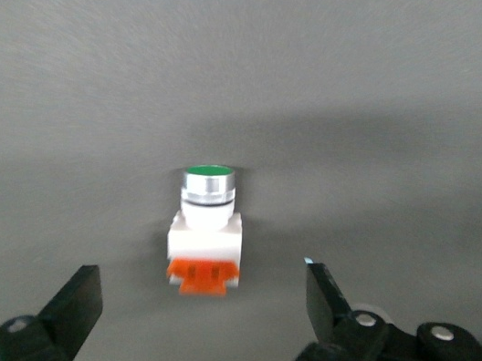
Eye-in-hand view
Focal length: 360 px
(1) Does pointing the jaws straight at the white button at x=204, y=228 require an upward or a downward shift in the gripper camera image?
A: up B: down
Solution: A: up
